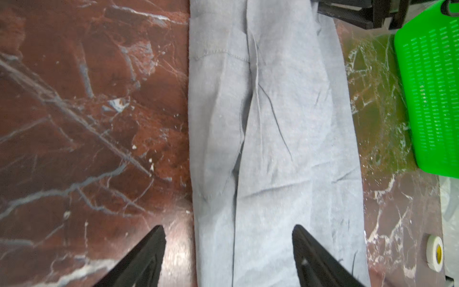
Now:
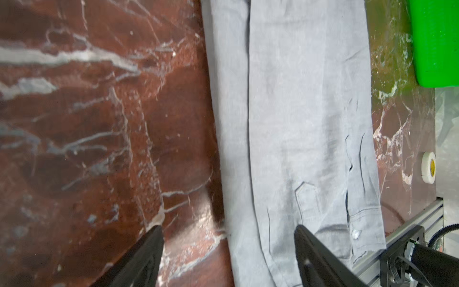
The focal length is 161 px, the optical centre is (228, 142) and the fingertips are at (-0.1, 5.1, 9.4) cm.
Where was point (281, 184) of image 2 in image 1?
out of view
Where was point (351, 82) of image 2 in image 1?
[342, 203]
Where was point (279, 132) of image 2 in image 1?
out of view
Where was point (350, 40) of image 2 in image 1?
[341, 162]
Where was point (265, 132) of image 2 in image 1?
out of view
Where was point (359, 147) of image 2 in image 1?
[352, 266]
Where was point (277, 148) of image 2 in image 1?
out of view
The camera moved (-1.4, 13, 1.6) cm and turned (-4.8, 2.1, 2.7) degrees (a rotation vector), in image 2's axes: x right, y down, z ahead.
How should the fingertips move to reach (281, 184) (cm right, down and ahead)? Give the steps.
Match in image 1: out of view, so can't triangulate
Estimated depth ~ 15.5 cm
Right of the camera ~ 5.1 cm
Down from the camera ~ 3.7 cm
From the fingertips = (right, down, depth) - fingertips = (5.1, 3.7, 15.5) - (-0.1, 5.1, 9.4) = (5.2, -1.4, 6.1) cm
Between the fingers? no
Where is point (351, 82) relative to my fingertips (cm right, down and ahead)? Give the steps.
Match in image 1: (342, 203)
Lens distortion: small, but non-square pixels can throw off triangulation
Estimated depth ~ 20.3 cm
Right of the camera ~ 15.5 cm
Down from the camera ~ -7.1 cm
From the fingertips = (right, down, depth) - fingertips = (15.5, -7.1, 20.3) - (-0.1, 5.1, 9.4) = (15.6, -12.2, 10.9) cm
Between the fingers? no
